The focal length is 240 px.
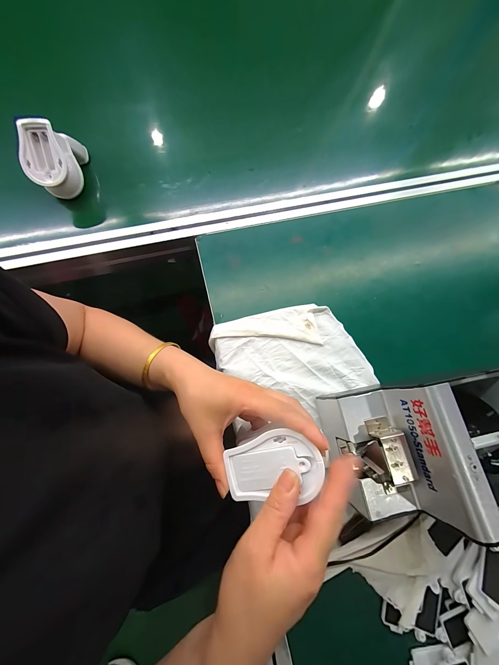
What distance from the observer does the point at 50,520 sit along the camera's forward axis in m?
0.154

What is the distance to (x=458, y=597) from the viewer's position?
0.906 ft

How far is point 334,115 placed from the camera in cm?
109.4

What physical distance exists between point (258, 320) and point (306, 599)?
28.8 centimetres

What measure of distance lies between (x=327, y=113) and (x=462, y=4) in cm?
60.8

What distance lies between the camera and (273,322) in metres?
0.372

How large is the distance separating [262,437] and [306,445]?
0.040m

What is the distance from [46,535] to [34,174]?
0.460m

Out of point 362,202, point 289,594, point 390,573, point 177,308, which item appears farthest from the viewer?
point 177,308

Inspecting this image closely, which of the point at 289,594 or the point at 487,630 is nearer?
the point at 289,594

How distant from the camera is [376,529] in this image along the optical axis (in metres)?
0.293

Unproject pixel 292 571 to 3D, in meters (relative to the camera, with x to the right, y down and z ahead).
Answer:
(0.029, 0.166, 0.166)

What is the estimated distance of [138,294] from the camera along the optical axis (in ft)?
2.548

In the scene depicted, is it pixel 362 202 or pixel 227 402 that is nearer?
pixel 227 402

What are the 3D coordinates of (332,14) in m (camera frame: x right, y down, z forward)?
(0.241, -0.928, 0.702)

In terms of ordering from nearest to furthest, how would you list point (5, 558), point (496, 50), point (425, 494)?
point (5, 558) → point (425, 494) → point (496, 50)

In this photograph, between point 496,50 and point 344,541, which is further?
point 496,50

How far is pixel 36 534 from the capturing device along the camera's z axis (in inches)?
5.80

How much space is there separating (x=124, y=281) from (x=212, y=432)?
65.5 cm

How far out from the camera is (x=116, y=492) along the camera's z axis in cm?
19.3

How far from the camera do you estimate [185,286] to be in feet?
2.585

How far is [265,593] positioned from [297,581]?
0.075 ft

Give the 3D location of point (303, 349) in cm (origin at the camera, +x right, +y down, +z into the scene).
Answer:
(8.2, 2.6, 36.5)
